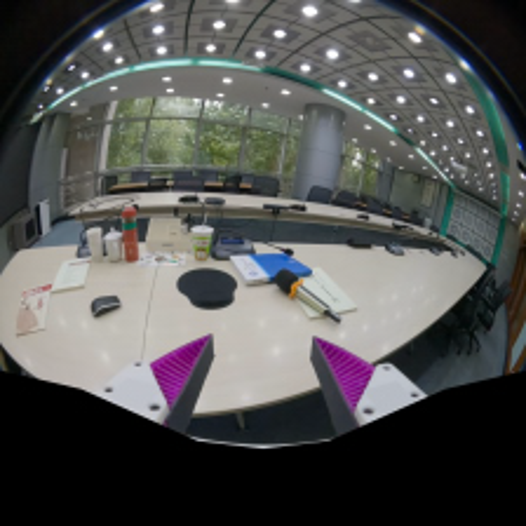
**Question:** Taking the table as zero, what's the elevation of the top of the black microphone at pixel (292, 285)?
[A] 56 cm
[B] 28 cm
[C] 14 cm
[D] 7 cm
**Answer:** D

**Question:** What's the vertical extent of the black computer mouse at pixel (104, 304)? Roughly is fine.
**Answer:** 3 cm

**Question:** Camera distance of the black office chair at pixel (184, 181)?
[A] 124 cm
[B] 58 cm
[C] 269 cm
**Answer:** C

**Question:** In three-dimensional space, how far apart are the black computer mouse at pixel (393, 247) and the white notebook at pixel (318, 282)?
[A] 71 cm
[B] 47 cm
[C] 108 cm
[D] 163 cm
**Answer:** C

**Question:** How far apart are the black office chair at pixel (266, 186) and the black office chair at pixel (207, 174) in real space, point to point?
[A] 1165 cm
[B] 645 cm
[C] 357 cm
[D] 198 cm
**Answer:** D

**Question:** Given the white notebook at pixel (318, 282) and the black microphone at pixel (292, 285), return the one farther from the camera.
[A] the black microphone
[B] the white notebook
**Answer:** B

